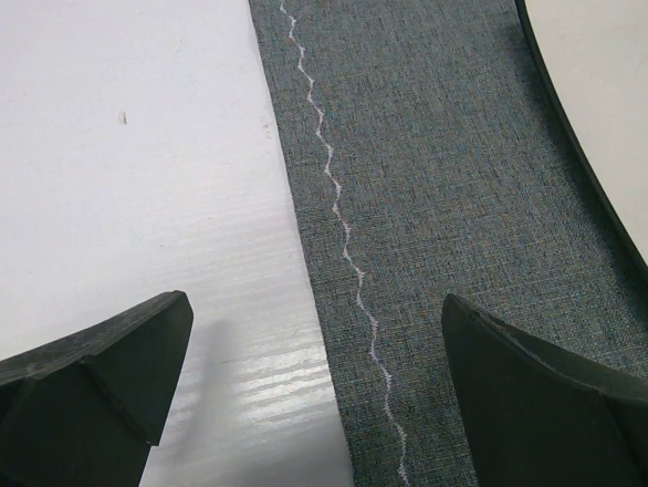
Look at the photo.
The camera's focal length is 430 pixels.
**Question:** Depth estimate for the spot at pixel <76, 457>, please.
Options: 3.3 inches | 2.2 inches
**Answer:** 3.3 inches

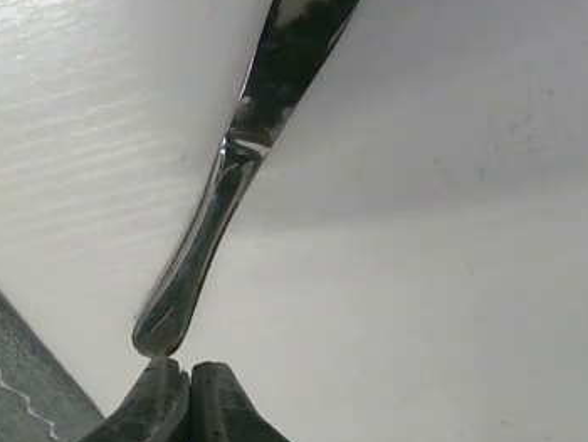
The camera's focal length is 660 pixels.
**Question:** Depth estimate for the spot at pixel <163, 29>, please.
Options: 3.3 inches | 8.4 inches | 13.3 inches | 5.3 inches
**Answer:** 5.3 inches

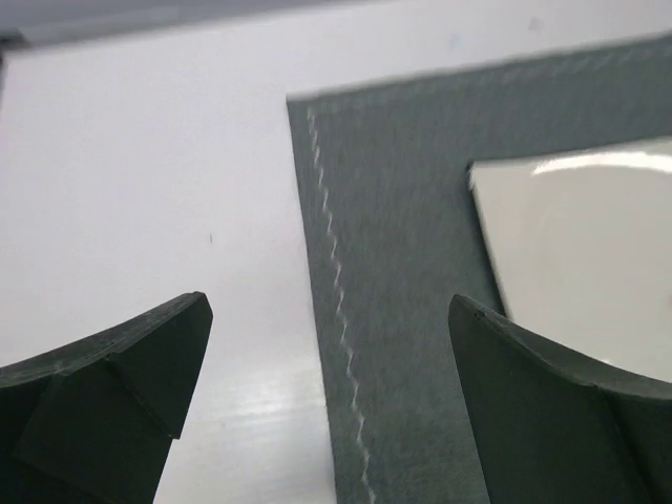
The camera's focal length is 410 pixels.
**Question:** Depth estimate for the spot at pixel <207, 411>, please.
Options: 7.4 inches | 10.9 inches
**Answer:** 10.9 inches

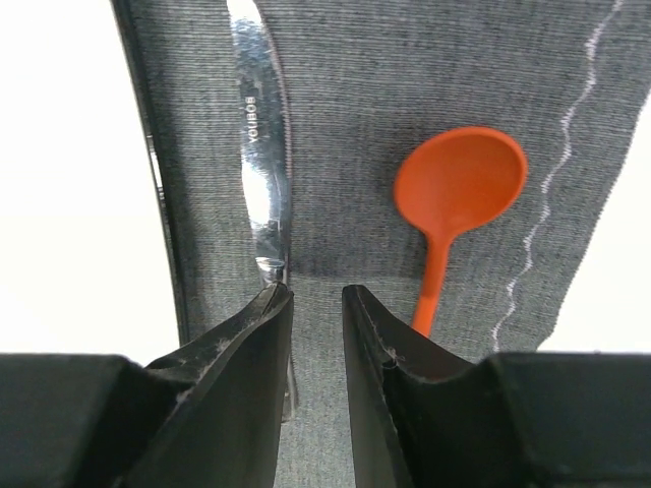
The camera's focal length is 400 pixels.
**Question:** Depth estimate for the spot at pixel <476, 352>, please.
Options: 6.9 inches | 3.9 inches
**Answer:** 6.9 inches

